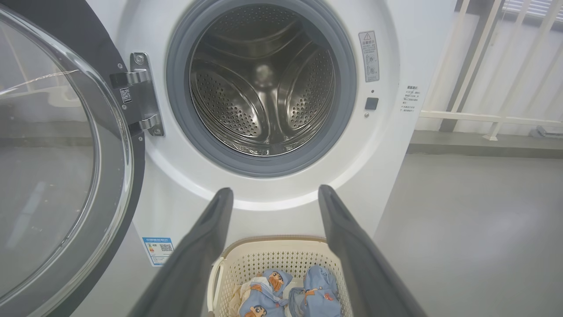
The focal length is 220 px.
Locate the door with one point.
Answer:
[66, 176]

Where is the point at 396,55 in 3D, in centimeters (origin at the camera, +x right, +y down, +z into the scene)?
(19.3, -19.2, 35.4)

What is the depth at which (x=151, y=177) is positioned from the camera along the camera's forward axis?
1.389 ft

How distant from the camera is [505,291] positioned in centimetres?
57.2

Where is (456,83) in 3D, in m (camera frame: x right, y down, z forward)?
(1.084, -0.537, 1.290)

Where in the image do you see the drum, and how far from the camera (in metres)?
[262, 84], 0.682 metres

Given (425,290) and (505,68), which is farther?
(505,68)

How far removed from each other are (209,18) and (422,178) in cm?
116.8

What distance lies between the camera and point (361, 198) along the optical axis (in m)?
0.495

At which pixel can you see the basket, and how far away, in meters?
[276, 256], 0.548 meters

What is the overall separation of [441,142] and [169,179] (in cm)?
156.7

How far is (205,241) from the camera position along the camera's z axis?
7.8cm

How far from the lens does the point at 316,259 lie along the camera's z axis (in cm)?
55.1

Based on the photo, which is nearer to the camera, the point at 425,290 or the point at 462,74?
the point at 425,290

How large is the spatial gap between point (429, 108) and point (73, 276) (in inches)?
66.90

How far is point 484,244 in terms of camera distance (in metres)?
0.724

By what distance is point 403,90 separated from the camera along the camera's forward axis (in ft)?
1.244

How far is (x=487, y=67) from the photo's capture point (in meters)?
1.215

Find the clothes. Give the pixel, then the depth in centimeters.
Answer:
[261, 297], 44.0 centimeters

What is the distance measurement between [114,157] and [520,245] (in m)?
1.183

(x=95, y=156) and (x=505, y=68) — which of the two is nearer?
(x=95, y=156)
